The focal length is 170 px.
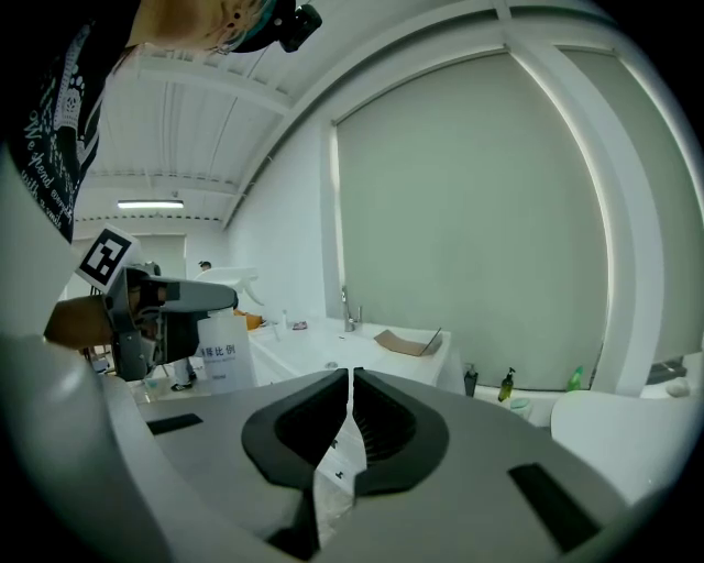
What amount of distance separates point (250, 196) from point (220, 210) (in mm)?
1484

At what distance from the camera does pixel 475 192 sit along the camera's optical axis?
664mm

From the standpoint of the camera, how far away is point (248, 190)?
228.5 cm

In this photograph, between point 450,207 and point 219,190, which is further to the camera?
point 219,190

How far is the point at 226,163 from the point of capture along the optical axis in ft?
5.626

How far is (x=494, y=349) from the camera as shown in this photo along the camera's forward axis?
0.652 meters

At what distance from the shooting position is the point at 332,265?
1200mm

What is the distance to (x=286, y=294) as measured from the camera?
1.478 metres

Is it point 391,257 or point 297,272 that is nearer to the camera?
point 391,257

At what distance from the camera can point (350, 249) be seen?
120.4 centimetres

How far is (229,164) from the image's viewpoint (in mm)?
1763

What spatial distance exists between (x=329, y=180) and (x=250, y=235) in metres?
1.625

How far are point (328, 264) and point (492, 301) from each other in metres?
1.007

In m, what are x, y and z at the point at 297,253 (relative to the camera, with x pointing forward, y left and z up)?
(1.324, 0.452, 0.228)

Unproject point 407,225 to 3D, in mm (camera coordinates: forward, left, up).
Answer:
(919, -322, 322)

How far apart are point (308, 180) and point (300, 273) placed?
0.755 m

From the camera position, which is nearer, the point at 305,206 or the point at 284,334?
the point at 284,334
